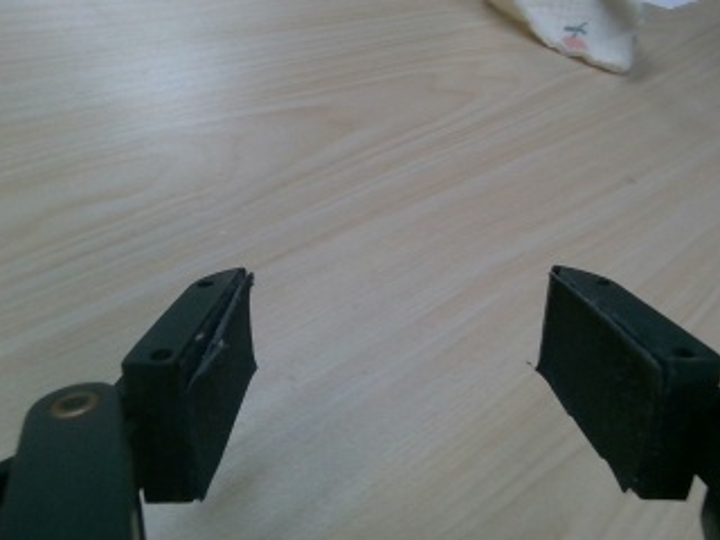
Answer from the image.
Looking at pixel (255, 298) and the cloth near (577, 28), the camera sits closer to pixel (255, 298).
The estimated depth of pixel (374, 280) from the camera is 18.1 centimetres.
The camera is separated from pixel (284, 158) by 20.7 centimetres.
